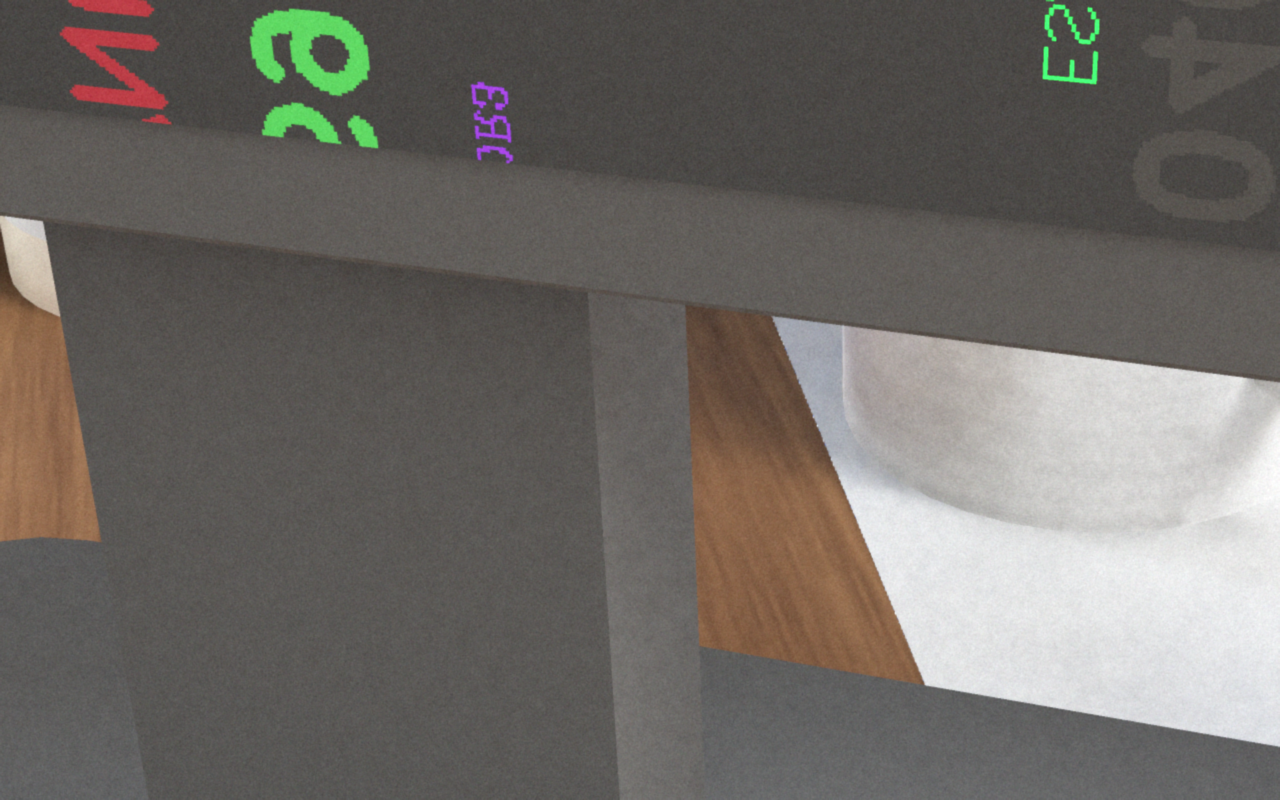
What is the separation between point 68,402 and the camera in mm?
427

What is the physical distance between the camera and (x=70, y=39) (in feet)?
0.718

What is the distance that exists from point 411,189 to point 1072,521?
7.39 inches

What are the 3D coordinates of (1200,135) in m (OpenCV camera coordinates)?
(0.041, -0.019, 0.188)

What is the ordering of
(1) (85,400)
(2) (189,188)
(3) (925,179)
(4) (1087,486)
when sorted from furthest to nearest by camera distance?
1. (4) (1087,486)
2. (1) (85,400)
3. (2) (189,188)
4. (3) (925,179)

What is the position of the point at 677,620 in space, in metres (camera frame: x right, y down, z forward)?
(0.004, 0.023, 0.266)

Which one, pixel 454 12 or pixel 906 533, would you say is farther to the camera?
pixel 906 533

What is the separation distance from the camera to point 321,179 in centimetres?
21.8

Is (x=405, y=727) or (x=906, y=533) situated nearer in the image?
(x=405, y=727)

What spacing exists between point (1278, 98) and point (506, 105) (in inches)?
2.40

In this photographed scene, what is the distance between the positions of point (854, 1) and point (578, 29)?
23 mm

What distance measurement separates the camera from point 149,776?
277mm

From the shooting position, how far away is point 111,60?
218mm

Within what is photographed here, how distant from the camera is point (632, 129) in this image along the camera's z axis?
20.5cm

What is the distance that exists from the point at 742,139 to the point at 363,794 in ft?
0.318

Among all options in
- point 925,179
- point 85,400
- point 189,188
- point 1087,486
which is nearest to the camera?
point 925,179

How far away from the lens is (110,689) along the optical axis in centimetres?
34.1

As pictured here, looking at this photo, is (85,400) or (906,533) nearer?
(85,400)

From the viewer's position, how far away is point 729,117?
0.201m

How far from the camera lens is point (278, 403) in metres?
0.245

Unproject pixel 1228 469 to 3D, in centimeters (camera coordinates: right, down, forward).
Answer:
(8.6, 1.0, 37.8)

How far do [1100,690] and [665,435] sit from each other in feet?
0.385

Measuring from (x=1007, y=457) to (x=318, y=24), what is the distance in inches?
7.49
